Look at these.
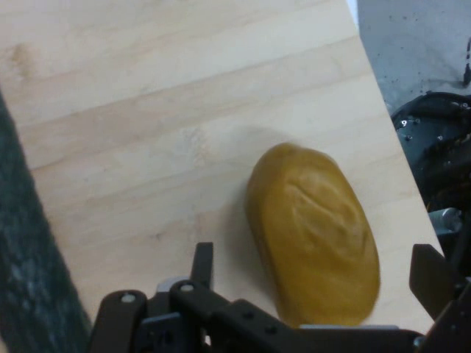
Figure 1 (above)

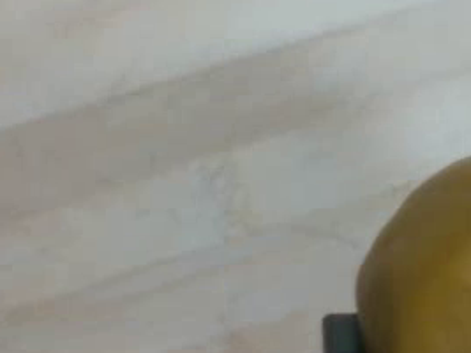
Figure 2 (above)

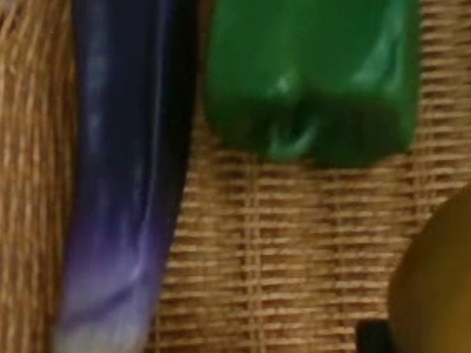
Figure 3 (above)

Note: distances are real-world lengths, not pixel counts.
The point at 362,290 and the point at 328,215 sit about 2.6 cm from each other.
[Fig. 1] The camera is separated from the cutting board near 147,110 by 23.8 cm.
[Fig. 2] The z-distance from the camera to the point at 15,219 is 28.5 cm.
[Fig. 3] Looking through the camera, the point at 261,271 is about 31.2 cm away.
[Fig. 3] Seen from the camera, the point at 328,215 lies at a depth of 31.4 cm.
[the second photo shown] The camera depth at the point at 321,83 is 29.0 cm.
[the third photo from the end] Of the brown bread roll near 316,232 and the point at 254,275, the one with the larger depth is the point at 254,275.
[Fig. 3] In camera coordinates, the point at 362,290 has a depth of 30.8 cm.
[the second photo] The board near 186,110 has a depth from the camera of 28.9 cm.
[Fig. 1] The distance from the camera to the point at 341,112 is 24.7 cm.
